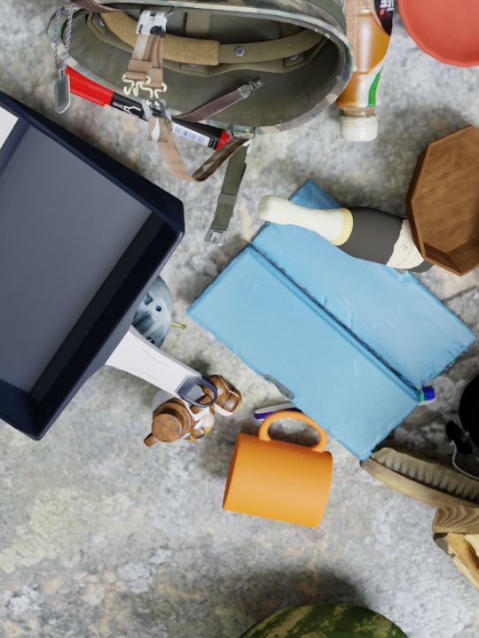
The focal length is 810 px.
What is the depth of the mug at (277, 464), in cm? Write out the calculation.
Edges: (293, 410), (272, 519)
Actual span ≈ 11.3 cm
Span in the image = sqrt((293 - 272)^2 + (519 - 410)^2) = 111 px
Distance from the camera = focal length * actual span / span in the image = 810 * 11.3 / 111 = 82.5 cm
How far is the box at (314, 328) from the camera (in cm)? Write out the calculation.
Edges: (247, 244), (431, 398)
Actual span ≈ 22.8 cm
Span in the image = sqrt((431 - 247)^2 + (398 - 244)^2) = 240 px
Distance from the camera = focal length * actual span / span in the image = 810 * 22.8 / 240 = 77.0 cm
